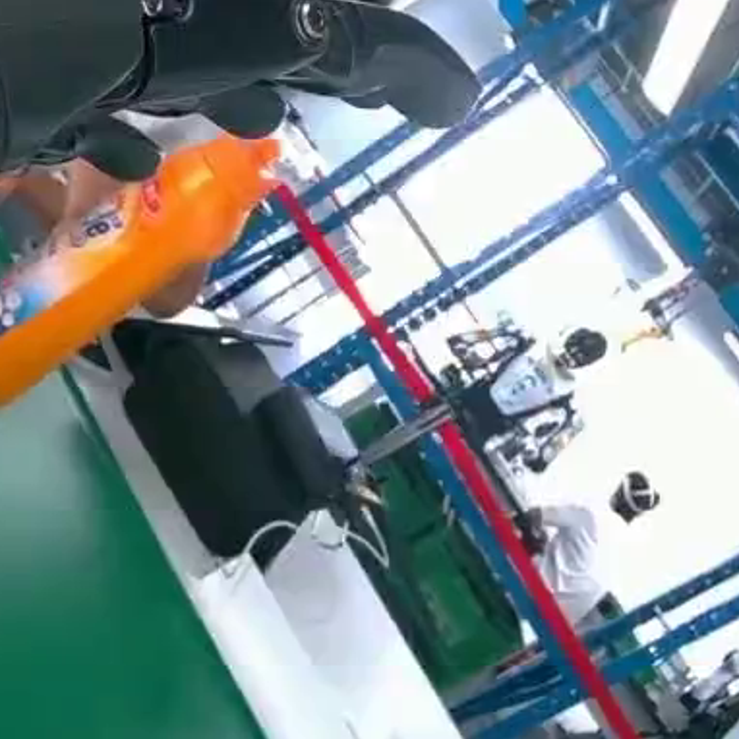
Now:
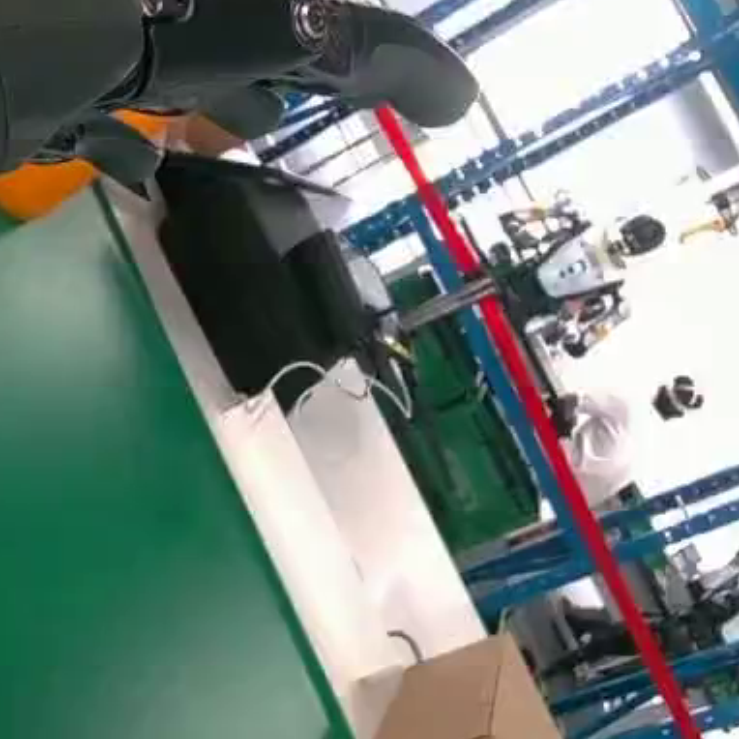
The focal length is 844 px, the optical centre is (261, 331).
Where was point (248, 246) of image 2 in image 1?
[212, 407]
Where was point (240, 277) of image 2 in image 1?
[208, 439]
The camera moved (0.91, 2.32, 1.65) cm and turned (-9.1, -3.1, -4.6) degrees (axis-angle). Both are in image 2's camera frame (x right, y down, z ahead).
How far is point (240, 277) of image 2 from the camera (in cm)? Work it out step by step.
In image 1: (208, 439)
Lens distortion: small
Corrected for the turn = (208, 439) rotated by (9.1, 3.1, 4.6) degrees = (251, 302)
Shift in y = 302 - 277 = 25 px
Pixels from centre = 302 - 331 = -29 px
Depth = (focal length * move down - pixels from centre * move ahead) / shift = (844 * 2.32 - (-29) * 1.65) / 25 = (1958.08 - (-47.85)) / 25 = 2005.93 / 25 = 80.2 cm
